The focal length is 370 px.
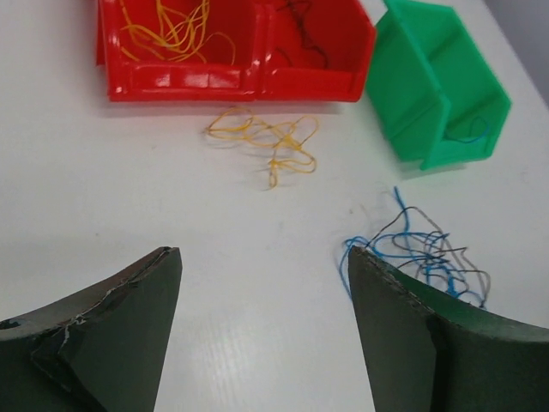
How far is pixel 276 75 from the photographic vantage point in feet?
1.060

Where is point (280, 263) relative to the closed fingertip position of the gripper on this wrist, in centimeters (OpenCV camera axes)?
(1.1, 2.7, 15.1)

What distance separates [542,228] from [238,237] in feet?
1.357

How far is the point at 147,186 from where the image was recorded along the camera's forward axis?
0.918ft

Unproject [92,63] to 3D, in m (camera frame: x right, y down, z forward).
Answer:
(-0.153, -0.118, 0.304)

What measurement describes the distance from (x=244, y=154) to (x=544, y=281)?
1.247ft

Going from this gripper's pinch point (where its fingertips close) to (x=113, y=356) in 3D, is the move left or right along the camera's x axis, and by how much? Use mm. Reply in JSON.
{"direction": "left", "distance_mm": 30}

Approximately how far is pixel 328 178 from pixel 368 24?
14.9 centimetres

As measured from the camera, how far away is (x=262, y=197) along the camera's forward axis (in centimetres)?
31.9

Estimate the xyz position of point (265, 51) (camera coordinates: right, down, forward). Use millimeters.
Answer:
(-9, -125, 302)

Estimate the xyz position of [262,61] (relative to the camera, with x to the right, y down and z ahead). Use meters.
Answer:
(-0.011, -0.118, 0.306)

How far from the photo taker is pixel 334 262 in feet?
1.058

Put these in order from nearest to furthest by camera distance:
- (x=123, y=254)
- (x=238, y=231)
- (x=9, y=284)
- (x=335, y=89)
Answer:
(x=9, y=284) < (x=123, y=254) < (x=238, y=231) < (x=335, y=89)

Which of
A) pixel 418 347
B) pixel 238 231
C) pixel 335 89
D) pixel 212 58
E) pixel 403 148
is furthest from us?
pixel 403 148

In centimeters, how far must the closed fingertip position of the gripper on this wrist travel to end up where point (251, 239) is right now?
15.0

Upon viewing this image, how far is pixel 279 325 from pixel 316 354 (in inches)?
1.46

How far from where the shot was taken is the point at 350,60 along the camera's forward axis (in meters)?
0.374

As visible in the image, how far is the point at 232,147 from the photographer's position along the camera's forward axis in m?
0.328

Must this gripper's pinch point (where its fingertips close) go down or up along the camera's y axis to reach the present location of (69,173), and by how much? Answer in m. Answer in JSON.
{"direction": "up", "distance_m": 0.043}

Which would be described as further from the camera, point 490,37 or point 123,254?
point 490,37

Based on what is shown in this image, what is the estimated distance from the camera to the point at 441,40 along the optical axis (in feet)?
1.511

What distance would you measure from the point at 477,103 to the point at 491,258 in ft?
0.584

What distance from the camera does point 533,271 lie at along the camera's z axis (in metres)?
0.435

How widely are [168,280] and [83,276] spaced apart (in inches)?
5.41

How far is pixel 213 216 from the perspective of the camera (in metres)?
0.292

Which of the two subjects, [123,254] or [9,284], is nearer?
[9,284]
